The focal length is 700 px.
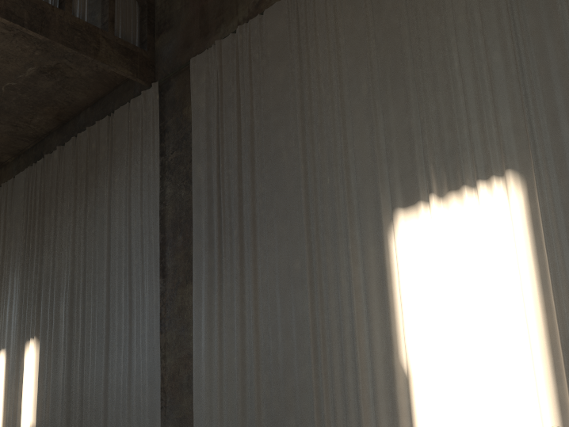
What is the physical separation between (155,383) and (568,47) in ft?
27.0

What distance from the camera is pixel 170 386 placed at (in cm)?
1178

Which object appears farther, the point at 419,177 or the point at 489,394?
the point at 419,177

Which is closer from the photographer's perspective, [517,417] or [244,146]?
[517,417]

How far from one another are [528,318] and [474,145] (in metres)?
2.26

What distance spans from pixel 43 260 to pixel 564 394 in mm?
11874

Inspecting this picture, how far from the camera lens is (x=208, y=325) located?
1118 cm

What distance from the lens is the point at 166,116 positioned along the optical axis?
13.8 m

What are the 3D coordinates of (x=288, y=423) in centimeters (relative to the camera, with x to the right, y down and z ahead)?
(5, 293, 949)

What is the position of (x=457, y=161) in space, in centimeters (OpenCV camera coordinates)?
(213, -64, 859)

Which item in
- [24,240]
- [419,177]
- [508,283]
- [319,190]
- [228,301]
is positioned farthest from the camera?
[24,240]

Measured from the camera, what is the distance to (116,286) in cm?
1337

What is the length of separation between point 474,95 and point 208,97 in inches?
213

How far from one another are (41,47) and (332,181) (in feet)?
23.4

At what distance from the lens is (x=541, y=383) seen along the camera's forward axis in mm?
7102

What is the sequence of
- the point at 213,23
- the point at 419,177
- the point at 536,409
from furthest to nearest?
the point at 213,23 → the point at 419,177 → the point at 536,409

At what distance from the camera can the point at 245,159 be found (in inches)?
455

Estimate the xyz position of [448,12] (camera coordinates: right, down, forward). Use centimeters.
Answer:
(215, -262, 933)

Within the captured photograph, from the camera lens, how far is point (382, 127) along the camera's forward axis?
967 cm

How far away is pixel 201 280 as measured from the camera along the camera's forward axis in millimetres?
11608

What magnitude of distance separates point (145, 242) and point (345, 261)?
15.9 ft

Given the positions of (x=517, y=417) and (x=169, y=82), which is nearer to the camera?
(x=517, y=417)

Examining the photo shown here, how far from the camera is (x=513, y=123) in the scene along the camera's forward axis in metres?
8.21
